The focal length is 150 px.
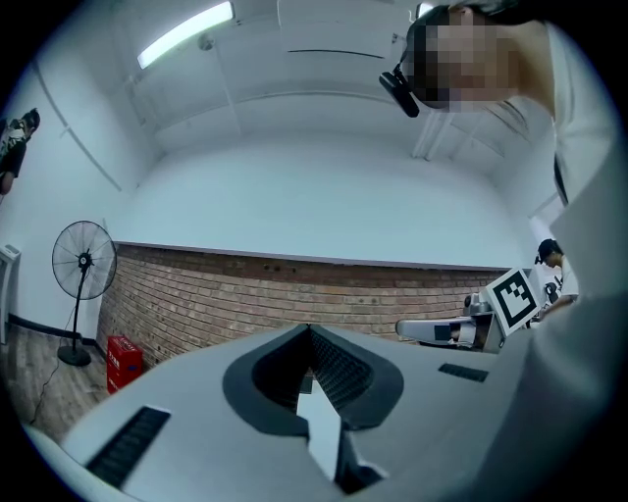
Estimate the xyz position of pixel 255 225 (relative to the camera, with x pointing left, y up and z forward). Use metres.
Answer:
(0.427, 0.184, 1.033)

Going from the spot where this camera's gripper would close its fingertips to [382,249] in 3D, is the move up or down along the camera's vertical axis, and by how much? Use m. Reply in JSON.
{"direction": "up", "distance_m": 0.063}

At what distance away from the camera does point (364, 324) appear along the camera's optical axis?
0.888 metres

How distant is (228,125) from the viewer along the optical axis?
157.1 centimetres

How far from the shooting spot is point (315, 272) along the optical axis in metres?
1.042

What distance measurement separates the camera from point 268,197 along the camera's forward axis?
3.786 ft

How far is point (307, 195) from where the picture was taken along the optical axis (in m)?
1.160

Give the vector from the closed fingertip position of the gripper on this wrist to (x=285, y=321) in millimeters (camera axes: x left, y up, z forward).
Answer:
(195, -401, 785)

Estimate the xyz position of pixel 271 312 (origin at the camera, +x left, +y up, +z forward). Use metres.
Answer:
(0.282, -0.406, 0.917)

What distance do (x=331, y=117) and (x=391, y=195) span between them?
1349 mm

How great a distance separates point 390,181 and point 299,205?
92.3 cm

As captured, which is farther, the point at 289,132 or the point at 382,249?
the point at 289,132

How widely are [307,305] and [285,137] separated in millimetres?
1969

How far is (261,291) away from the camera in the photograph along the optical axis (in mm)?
976

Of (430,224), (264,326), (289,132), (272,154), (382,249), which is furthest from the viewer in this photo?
(289,132)

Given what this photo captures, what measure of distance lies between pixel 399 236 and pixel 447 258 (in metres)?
0.458

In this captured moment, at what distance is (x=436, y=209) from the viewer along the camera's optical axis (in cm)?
115.0

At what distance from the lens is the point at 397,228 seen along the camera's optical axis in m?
1.039

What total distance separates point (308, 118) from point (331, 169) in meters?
0.995

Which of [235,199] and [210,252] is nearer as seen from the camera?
[210,252]

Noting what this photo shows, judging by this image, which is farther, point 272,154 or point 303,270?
point 272,154

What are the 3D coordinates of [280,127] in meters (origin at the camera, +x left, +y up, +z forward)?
(0.468, 1.710, 1.676)

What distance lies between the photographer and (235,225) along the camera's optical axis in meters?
1.040

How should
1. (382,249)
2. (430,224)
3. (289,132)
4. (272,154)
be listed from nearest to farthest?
(382,249) < (430,224) < (272,154) < (289,132)

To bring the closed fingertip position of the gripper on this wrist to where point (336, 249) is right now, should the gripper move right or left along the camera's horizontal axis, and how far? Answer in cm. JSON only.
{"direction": "right", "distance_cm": 13.7}

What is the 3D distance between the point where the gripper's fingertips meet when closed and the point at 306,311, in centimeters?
88.5

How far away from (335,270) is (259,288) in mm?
551
